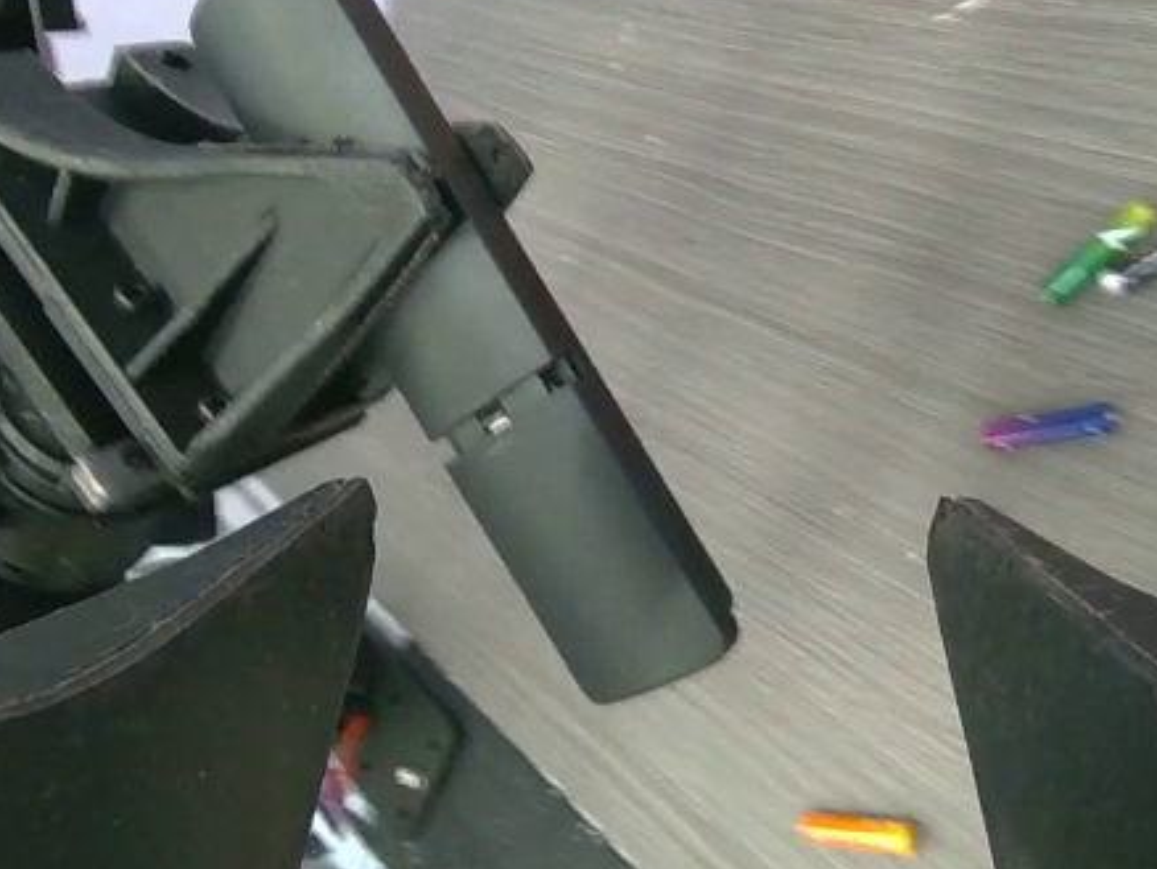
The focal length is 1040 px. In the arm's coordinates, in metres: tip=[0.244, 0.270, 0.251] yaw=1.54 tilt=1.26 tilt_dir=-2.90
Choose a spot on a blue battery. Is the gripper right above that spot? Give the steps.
Blue battery: at (1081, 421)
Where the gripper would land: (1136, 610)
Gap right in the picture ≈ -0.008 m
Gap up in the picture ≈ 0.060 m
Picture right, in the arm's axes = (cos(yaw), sin(yaw)) = (cos(1.54), sin(1.54)) = (0.031, 1.000)
Picture up, in the arm's axes = (-sin(yaw), cos(yaw)) = (-1.000, 0.031)
Move = gap right * picture right + gap up * picture up = -0.008 * (0.031, 1.000) + 0.060 * (-1.000, 0.031) = (-0.060, -0.006) m
New position = tip + move = (0.244, 0.270) + (-0.060, -0.006) = (0.184, 0.264) m
Length of the move = sqrt((-0.060)^2 + (-0.006)^2) = 0.060 m
Lined up (within 0.02 m)? 0.060 >= 0.02, so no
